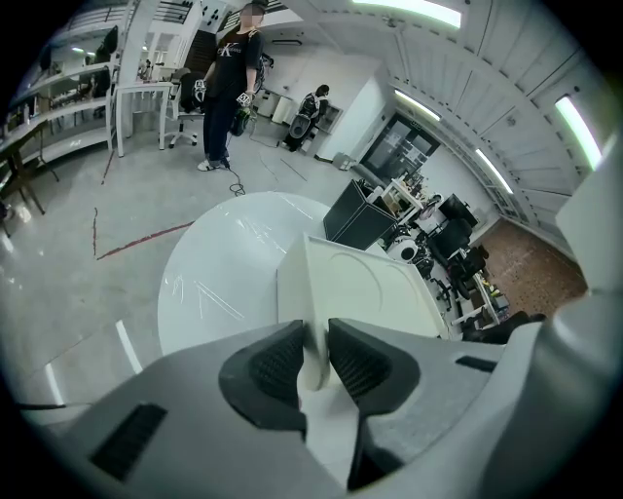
How do the surface at (271, 132) and the surface at (287, 164) compare, which is closer to the camera? Answer: The surface at (287, 164)
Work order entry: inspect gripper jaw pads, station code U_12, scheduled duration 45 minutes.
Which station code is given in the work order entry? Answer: The station code given in the work order entry is U_12.
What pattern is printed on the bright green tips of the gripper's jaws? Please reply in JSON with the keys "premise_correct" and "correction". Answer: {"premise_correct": false, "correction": "The tips of the gripper's jaws are black, not bright green."}
Has the box at (360, 288) got more than 5 inches of space between it and the camera? Return a boolean. Answer: True
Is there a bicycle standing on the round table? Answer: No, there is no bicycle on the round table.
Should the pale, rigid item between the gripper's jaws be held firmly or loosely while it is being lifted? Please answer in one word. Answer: Firmly
I need the actual distance from the box at (360, 288) to the surface at (273, 288), not the on-screen one. (Unit: inches) A rough figure will do. Write numbers in words. Answer: Five inches
